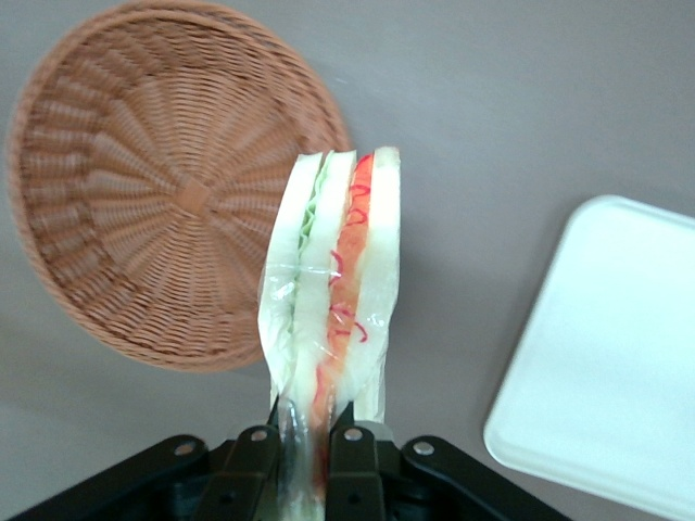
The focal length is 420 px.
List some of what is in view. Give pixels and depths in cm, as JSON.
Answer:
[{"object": "sandwich", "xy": [331, 310], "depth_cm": 14.3}]

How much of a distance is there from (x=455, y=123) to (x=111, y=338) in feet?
1.152

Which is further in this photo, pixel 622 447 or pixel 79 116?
pixel 622 447

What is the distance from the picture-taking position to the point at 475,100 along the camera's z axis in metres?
0.350

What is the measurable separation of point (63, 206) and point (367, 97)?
0.288 m

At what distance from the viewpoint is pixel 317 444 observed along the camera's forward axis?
123 mm

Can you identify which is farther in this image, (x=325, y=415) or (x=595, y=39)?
(x=595, y=39)

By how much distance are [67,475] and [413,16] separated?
0.584 m

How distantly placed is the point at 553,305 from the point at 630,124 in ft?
0.532

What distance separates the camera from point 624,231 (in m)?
0.357

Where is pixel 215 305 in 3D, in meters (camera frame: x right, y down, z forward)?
(-0.127, 0.037, 0.396)

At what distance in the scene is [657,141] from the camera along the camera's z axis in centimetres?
34.3

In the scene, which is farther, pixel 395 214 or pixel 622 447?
pixel 622 447

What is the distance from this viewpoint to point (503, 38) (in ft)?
1.113

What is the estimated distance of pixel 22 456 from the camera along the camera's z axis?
46.6 cm

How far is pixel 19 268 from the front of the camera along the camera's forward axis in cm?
42.2

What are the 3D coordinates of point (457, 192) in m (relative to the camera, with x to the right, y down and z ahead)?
(0.093, -0.064, 0.366)

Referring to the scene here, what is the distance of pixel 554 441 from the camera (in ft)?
1.316
